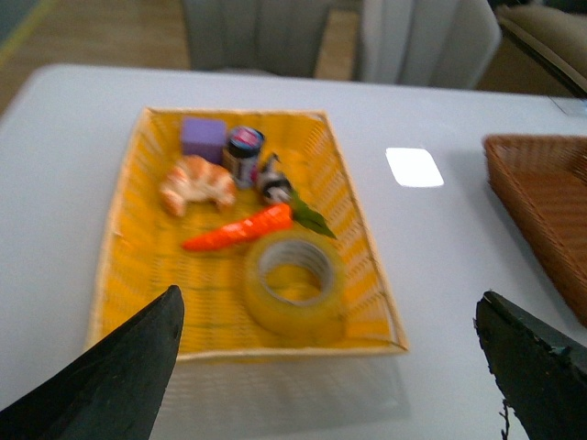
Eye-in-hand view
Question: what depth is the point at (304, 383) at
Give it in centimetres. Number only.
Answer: 36.6

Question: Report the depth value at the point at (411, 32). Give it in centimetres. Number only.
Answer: 100.0

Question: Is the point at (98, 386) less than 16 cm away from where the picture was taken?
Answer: yes

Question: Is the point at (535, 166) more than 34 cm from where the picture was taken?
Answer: yes

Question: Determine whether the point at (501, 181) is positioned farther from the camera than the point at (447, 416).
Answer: yes

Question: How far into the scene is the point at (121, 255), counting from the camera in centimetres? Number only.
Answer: 37.1

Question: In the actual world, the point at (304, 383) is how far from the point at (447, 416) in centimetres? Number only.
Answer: 14.5

